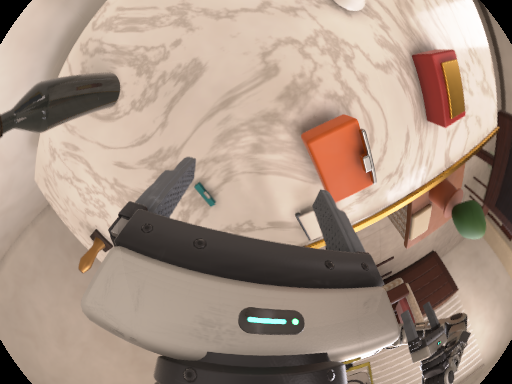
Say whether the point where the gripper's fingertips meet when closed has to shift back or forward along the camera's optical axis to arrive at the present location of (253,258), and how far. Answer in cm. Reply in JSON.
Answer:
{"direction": "back", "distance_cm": 9.4}

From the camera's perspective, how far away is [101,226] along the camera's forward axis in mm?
470

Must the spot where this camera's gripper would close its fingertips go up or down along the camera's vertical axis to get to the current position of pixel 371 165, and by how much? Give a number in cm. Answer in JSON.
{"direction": "up", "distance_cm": 3.3}

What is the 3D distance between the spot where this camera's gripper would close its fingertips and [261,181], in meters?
0.21

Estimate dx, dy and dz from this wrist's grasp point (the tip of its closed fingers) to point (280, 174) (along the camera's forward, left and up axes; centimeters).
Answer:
(19.9, -4.7, 2.7)

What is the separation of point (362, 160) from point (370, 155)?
1.9cm

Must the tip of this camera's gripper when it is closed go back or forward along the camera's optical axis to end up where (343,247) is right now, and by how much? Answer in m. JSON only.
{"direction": "back", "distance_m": 0.053}

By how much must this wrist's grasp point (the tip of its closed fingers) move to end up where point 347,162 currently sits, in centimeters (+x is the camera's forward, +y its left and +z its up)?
(10.0, -14.2, 3.9)

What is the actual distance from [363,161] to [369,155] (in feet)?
0.06

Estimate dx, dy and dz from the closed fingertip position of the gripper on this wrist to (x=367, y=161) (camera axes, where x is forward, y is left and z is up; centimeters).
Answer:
(7.2, -16.3, 3.8)

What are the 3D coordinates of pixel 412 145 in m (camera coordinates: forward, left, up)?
(0.295, -0.369, 0.110)

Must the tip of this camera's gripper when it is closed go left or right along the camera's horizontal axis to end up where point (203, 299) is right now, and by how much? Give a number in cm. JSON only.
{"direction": "left", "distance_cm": 1.6}

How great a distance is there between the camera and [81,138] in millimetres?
299

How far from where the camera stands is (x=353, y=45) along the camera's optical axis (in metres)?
0.21

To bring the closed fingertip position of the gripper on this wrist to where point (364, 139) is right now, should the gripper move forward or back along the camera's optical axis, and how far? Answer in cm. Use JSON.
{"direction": "forward", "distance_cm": 6.3}

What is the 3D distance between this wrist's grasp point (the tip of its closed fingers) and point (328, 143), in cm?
14.9

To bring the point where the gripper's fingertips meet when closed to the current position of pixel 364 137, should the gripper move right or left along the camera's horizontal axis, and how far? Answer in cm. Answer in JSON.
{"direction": "right", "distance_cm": 15.4}

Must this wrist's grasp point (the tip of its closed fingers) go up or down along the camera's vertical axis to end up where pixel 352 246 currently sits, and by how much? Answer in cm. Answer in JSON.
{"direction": "down", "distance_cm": 4.1}

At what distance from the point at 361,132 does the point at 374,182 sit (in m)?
0.09

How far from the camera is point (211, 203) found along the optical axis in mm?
380
